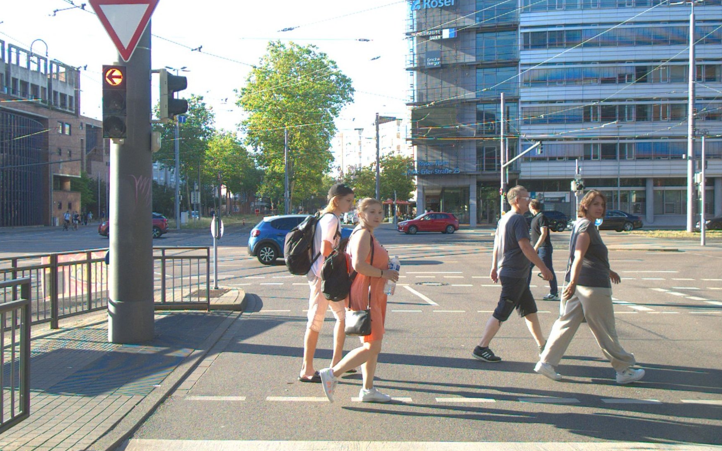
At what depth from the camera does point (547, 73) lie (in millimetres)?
60729

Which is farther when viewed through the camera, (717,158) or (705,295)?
(717,158)

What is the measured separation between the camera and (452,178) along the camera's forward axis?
211ft

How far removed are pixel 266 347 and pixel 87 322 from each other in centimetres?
330

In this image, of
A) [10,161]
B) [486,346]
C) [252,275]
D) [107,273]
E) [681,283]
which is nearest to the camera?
[486,346]

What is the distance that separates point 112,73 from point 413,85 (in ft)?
191

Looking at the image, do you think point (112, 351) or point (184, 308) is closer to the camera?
point (112, 351)

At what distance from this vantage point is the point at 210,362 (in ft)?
22.9

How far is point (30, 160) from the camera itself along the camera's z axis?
244 ft

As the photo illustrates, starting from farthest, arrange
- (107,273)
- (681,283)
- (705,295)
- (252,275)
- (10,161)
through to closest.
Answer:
(10,161) → (252,275) → (681,283) → (705,295) → (107,273)

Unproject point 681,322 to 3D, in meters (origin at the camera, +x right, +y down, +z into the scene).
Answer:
(4.66, 1.35, 9.81)

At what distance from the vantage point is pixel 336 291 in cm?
533

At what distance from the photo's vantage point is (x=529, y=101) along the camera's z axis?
2409 inches

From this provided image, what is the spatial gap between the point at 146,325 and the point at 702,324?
771cm

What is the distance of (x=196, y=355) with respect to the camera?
7.22m

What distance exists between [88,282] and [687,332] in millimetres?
8339

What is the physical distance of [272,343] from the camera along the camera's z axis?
26.3ft

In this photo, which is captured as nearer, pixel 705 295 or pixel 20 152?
pixel 705 295

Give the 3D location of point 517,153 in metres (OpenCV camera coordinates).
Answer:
(14.66, -6.41, 62.72)

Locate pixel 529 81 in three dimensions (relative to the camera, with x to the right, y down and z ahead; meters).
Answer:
(15.42, -12.52, 61.11)

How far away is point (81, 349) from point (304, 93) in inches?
2330

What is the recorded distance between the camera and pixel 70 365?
21.9ft

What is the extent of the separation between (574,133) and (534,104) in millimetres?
4399
